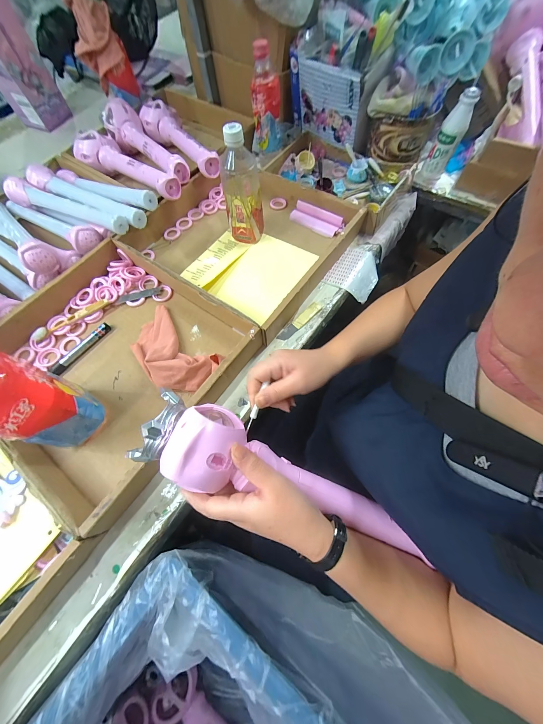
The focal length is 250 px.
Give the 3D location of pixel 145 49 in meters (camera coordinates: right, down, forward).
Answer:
(-0.426, -1.057, 0.849)

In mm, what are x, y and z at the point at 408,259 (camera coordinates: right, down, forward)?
(461, -343, 844)

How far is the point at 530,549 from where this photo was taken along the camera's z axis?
0.421ft

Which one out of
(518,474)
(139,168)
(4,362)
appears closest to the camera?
(518,474)

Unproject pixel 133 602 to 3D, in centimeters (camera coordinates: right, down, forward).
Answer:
(-16.0, 27.9, 29.2)

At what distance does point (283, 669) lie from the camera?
27.2 cm

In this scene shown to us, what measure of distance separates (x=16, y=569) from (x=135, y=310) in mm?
388

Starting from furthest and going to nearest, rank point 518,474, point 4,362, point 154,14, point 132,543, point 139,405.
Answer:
point 154,14
point 139,405
point 132,543
point 4,362
point 518,474

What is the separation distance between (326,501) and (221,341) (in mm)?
293

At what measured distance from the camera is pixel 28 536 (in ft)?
0.993

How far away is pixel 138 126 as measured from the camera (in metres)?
0.617

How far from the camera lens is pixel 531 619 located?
137mm

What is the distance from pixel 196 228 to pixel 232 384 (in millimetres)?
384

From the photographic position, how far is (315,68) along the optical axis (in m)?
0.509

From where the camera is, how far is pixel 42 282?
469 mm

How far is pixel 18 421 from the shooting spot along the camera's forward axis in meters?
0.275

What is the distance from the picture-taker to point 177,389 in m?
0.394

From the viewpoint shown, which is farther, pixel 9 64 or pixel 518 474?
pixel 9 64

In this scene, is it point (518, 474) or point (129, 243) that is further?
point (129, 243)

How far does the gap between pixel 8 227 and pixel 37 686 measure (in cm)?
70.1

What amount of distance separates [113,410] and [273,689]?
1.279 feet

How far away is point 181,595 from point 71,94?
1.407 meters

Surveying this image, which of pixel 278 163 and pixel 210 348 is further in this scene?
pixel 278 163
